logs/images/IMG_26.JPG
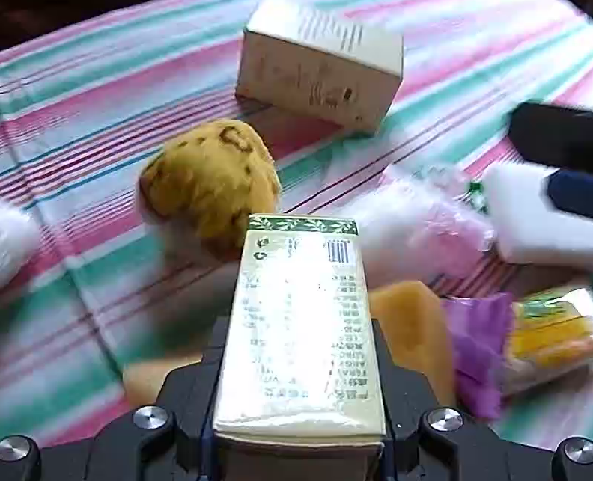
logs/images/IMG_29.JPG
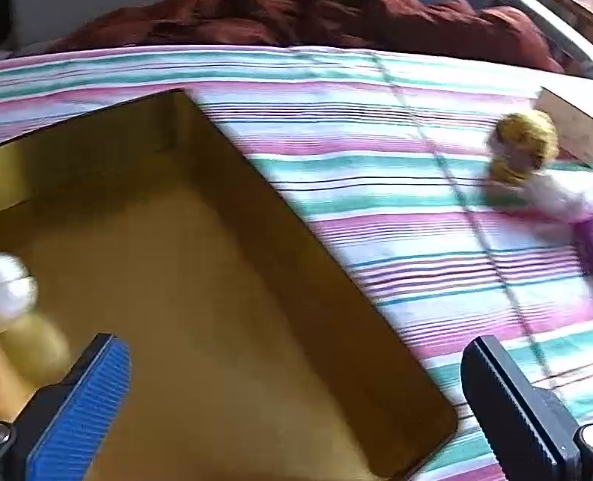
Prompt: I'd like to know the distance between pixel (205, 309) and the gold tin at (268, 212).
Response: 6.6cm

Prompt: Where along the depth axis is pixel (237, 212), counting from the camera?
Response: 29.9cm

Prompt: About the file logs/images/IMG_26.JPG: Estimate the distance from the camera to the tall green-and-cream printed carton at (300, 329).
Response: 9.4cm

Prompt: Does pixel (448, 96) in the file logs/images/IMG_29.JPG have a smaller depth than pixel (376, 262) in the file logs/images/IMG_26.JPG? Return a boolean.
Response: false

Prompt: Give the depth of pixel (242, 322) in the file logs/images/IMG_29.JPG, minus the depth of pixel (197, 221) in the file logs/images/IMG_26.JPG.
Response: 8.2cm

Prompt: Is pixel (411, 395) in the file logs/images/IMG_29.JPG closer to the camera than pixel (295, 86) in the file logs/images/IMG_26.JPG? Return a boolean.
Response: true

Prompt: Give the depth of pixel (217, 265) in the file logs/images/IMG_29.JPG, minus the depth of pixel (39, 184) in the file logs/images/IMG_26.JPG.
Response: 5.9cm

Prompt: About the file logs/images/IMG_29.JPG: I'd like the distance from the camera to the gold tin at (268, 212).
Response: 26.2cm

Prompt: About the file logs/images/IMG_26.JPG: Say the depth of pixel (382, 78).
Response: 25.9cm

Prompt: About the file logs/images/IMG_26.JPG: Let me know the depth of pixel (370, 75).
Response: 25.9cm

